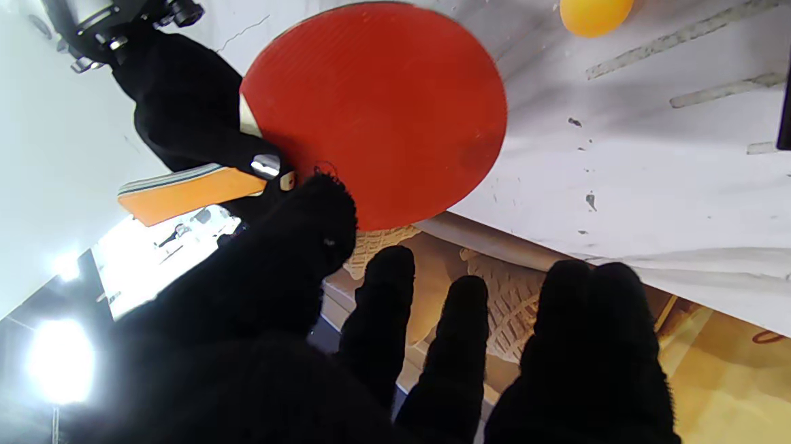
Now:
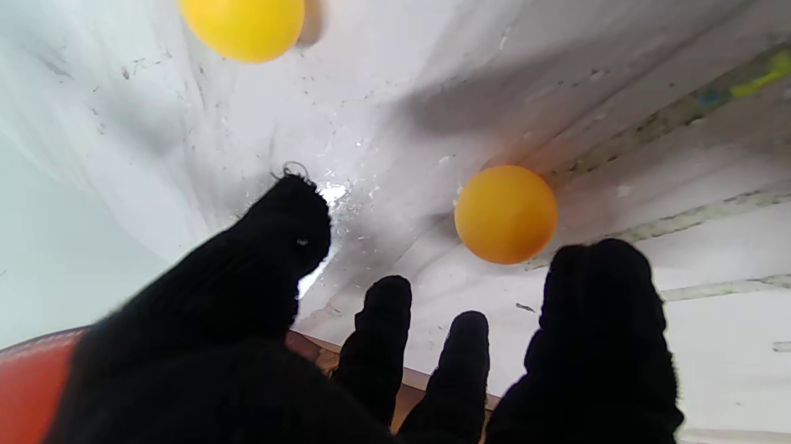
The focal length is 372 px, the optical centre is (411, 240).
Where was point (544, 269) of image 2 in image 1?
[603, 77]
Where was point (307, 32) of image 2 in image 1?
out of view
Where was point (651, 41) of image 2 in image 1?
out of view
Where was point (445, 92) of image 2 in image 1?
out of view
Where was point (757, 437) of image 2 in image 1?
[716, 256]
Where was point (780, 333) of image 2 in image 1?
[754, 135]
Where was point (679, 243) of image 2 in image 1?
[707, 44]
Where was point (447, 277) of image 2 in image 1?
[521, 91]
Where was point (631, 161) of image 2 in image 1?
out of view
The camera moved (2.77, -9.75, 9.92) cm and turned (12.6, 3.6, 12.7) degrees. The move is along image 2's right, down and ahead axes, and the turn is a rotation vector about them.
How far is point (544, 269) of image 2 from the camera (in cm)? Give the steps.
Same point in image 1: (603, 77)
Lens distortion: small
Corrected for the turn = (603, 77) rotated by (-12.6, -3.6, -12.7) degrees = (534, 139)
Shift in y = 139 - 269 = -130 px
Pixels from centre = 139 - 240 = -101 px
Depth = (focal length * move down - pixels from centre * move ahead) / shift = (372 * (-9.75) - (-101) * 9.92) / (-130) = (-3627 - (-1001.92)) / (-130) = -2625.08 / (-130) = 20.2 cm
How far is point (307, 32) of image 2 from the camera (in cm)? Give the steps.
Same point in image 1: out of view, so can't triangulate
Depth by eye ≈ 14.9 cm
